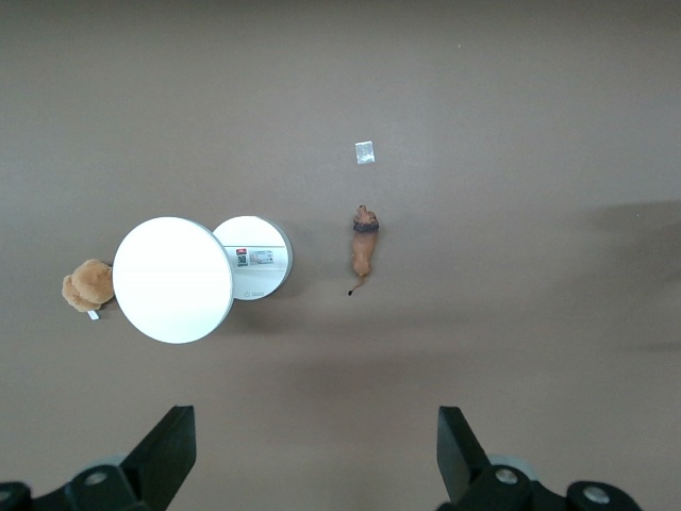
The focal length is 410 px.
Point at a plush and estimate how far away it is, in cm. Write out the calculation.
Position in the image: (88, 287)
Endpoints: (77, 269), (103, 303)
Span in pixels = √((103 - 77)² + (303 - 269)²) = 43 px
Physical span ≈ 5.9 cm
Distance = focal length × physical span / span in pixels = 410 × 5.9 / 43 = 56.3 cm
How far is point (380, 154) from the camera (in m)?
0.58
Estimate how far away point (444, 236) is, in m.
0.59
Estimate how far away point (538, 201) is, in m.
0.58
